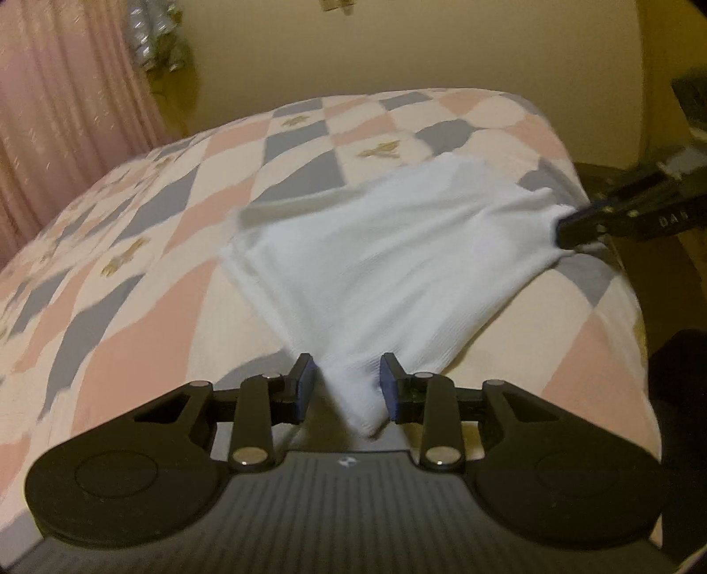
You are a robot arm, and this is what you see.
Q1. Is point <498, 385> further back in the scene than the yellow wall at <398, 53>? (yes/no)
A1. No

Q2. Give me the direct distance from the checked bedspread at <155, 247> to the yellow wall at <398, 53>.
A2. 161.3 cm

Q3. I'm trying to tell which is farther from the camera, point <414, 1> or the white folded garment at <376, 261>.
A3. Point <414, 1>

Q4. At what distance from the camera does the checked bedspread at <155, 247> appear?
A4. 35.9 cm

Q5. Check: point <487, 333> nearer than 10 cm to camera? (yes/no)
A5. No

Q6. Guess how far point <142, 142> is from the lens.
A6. 166.8 cm

